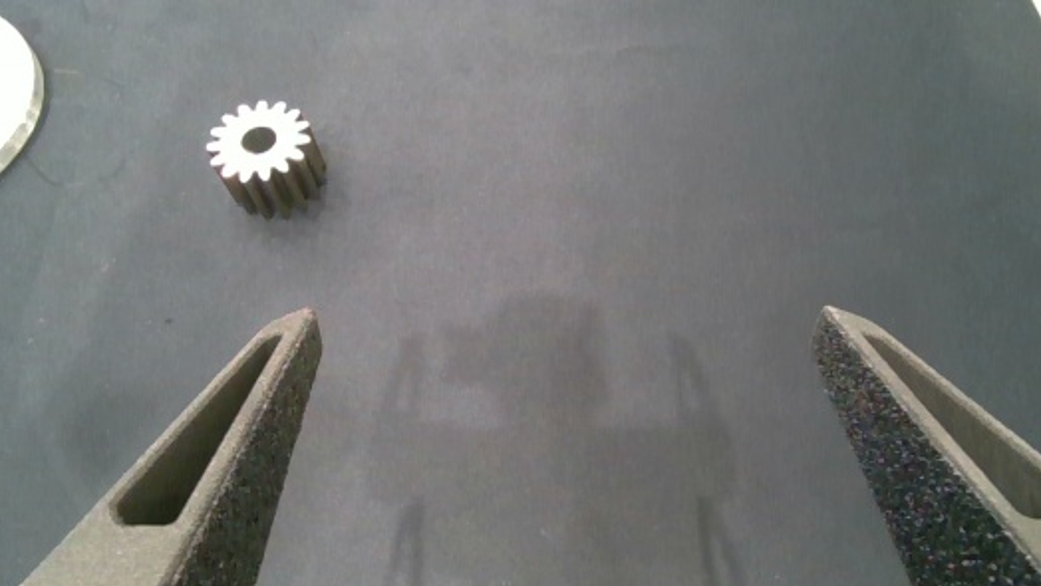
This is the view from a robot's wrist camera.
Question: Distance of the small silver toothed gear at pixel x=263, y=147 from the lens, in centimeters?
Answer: It's 27.1 centimeters away.

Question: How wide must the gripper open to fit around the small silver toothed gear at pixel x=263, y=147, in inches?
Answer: The small silver toothed gear at pixel x=263, y=147: about 1.6 inches.

